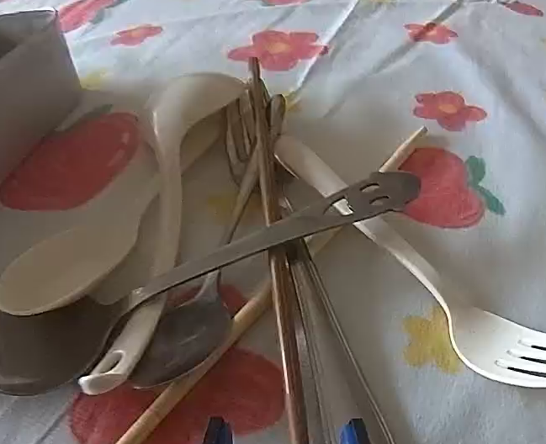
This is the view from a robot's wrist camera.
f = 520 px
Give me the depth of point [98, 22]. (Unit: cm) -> The depth is 37 centimeters.
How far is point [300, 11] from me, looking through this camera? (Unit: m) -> It's roughly 0.34 meters from the lens.
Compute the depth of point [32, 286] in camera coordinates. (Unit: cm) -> I'd say 16 centimeters.
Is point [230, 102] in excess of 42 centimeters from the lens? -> Nope
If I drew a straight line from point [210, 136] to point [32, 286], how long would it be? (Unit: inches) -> Close to 4 inches.
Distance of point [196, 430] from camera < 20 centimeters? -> Yep
